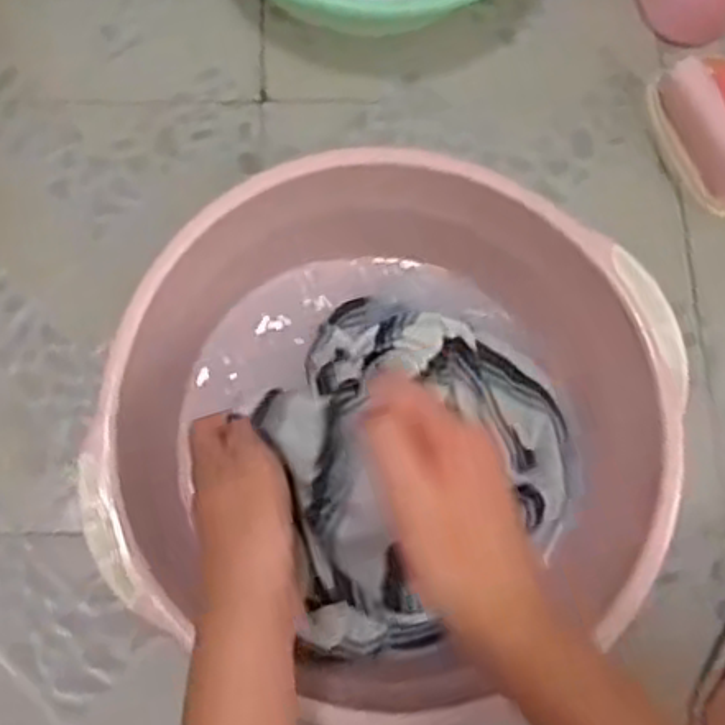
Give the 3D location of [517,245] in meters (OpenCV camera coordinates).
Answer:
(0.093, -0.072, 0.623)

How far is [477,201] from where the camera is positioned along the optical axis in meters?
0.611

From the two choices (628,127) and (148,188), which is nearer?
(148,188)

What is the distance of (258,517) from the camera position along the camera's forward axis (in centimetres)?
45.8

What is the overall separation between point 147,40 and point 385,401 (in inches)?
17.08

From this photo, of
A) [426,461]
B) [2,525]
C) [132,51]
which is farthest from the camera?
[132,51]

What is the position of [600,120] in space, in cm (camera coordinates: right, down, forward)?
(18.2, -18.6, 77.8)

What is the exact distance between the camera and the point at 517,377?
2.213 ft

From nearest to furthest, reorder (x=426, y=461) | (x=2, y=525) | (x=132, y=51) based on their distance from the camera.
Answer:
(x=426, y=461) < (x=2, y=525) < (x=132, y=51)

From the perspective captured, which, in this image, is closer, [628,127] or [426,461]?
[426,461]

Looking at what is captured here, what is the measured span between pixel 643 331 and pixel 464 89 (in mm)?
271

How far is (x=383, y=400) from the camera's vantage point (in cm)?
43.9

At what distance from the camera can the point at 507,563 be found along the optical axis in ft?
1.385

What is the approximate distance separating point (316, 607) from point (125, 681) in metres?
0.122

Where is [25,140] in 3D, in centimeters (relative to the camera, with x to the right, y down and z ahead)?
(-24.2, -15.9, 70.6)

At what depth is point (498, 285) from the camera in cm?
66.1

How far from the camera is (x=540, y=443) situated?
26.34 inches

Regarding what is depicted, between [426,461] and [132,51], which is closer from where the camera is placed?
[426,461]

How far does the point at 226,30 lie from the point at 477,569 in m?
0.496

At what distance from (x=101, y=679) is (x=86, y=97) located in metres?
0.390

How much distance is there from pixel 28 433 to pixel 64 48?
0.280 meters

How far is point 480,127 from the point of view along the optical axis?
76.4 cm

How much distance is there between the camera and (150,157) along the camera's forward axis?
711mm
